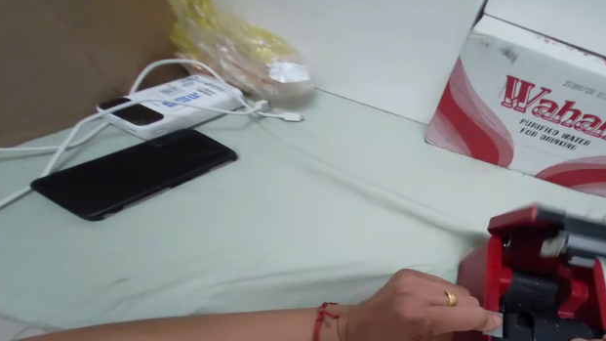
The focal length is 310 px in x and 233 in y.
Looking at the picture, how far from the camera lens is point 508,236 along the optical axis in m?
0.23

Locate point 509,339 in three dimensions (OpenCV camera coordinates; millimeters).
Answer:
(132, 147, 152)

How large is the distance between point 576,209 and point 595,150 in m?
0.12

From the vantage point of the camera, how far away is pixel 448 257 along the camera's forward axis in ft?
0.98

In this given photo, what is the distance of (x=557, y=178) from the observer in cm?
39.7

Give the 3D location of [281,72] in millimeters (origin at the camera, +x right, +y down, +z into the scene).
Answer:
(-15, -150, 467)

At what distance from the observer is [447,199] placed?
1.274ft

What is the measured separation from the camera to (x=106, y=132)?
481 millimetres

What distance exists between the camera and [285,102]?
531 mm

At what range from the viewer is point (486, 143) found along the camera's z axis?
1.392 ft

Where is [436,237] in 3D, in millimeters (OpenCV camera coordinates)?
(143, 93, 320)

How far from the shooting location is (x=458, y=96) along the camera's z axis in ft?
1.31

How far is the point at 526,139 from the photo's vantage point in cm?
38.4
